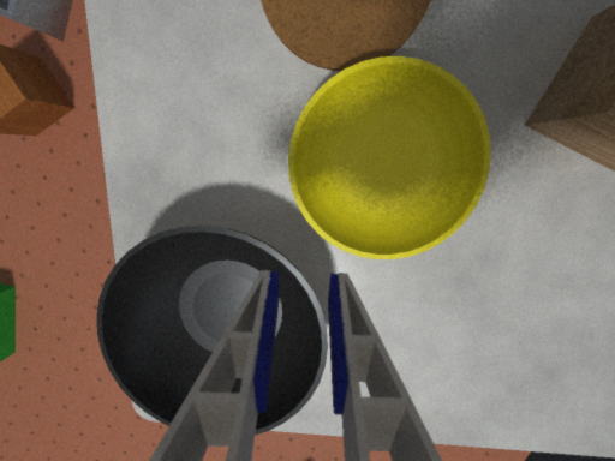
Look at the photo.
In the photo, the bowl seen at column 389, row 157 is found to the right of the gripper.
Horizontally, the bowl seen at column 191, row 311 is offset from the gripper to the left.
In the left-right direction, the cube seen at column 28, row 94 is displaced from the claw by 140 millimeters to the left.
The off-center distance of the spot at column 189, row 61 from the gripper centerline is 66 millimeters to the left.
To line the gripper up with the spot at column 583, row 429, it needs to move 181 millimeters to the right.
